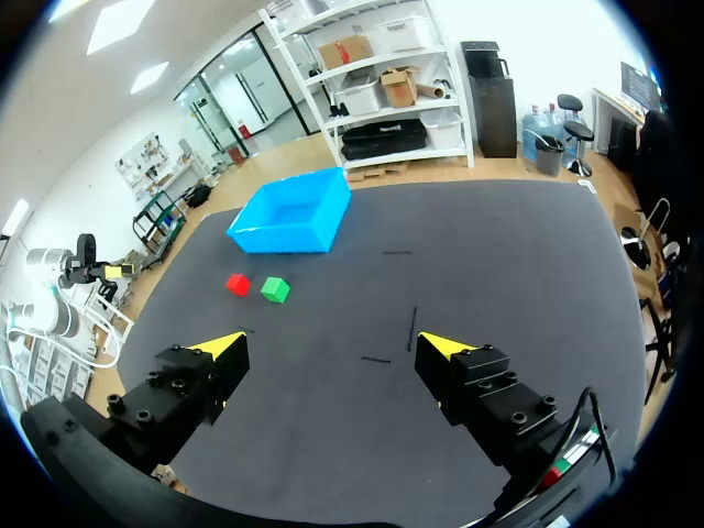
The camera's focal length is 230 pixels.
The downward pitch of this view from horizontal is 46 degrees.
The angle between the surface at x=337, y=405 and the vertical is 90 degrees.
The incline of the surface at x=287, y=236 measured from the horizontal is 88 degrees.
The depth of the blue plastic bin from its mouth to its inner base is 0.07 m.
